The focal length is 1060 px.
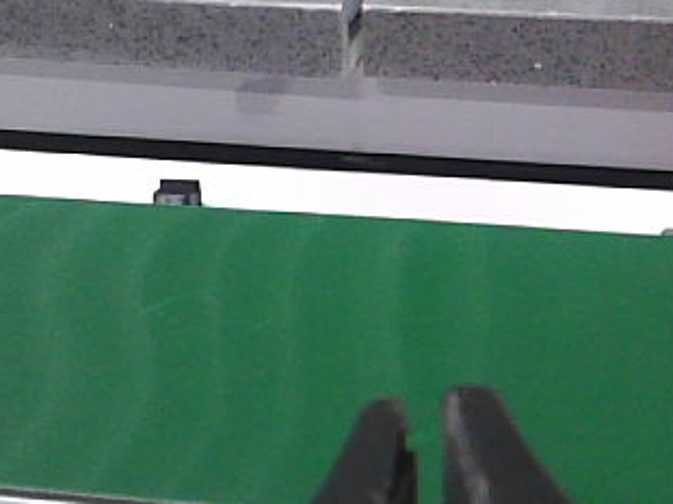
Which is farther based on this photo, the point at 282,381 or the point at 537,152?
the point at 537,152

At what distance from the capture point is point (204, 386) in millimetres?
310

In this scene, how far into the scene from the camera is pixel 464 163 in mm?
578

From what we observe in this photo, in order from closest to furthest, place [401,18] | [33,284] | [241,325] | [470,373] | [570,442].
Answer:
1. [570,442]
2. [470,373]
3. [241,325]
4. [33,284]
5. [401,18]

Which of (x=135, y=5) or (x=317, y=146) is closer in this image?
(x=135, y=5)

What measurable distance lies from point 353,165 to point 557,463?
13.03 inches

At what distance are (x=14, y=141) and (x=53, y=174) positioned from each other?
0.157 ft

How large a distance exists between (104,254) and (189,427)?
0.100m

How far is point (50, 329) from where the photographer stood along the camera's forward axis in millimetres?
337

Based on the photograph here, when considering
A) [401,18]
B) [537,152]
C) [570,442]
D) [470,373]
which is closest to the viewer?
[570,442]

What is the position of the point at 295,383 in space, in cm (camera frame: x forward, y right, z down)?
(31.0, -1.2, 3.8)

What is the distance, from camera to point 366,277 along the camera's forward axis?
357mm

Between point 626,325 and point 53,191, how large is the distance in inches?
13.98

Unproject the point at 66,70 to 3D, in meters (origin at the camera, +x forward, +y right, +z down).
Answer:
(0.594, -0.148, -0.100)

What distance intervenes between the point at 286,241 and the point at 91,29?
0.242 m

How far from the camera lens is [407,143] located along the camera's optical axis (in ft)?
1.898

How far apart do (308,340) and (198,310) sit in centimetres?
4.0

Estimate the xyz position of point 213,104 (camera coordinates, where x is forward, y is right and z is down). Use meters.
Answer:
(0.588, -0.068, -0.081)

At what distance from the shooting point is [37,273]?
36.5 cm

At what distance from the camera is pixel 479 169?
57.5 cm

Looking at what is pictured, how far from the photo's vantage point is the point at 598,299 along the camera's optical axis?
34.0cm

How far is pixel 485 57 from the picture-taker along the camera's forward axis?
0.527 metres

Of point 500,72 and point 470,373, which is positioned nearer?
point 470,373
